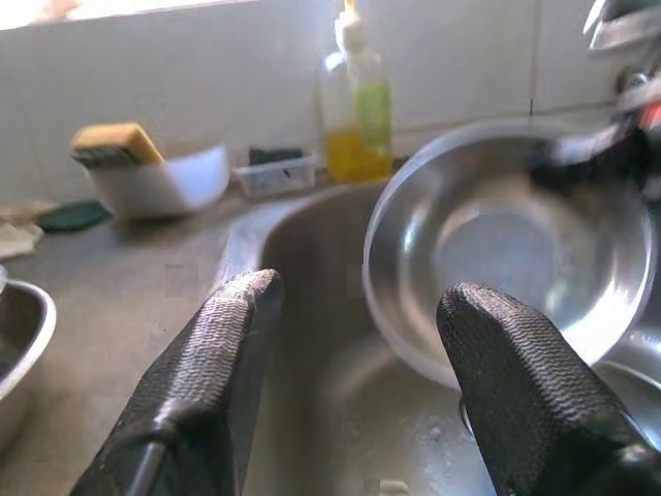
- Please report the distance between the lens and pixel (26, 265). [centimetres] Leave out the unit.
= 33.7
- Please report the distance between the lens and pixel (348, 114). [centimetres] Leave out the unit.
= 42.1
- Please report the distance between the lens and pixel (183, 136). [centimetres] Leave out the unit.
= 47.5
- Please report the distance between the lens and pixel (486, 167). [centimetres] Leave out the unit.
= 24.2
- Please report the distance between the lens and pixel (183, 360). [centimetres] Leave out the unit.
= 6.3
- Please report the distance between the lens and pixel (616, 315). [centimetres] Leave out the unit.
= 22.0
